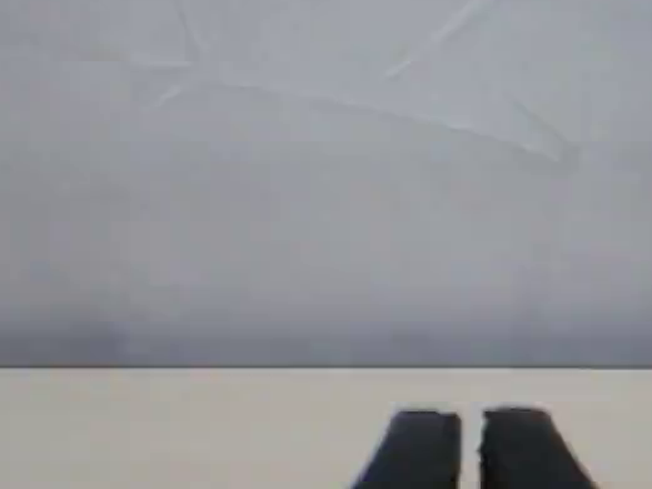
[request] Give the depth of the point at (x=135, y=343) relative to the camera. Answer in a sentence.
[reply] It's 0.768m away.
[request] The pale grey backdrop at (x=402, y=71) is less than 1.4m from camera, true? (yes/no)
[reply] yes
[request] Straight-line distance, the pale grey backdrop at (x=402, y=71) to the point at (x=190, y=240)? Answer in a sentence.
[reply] The distance is about 0.177m.
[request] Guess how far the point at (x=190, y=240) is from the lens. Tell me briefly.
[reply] About 0.739m.
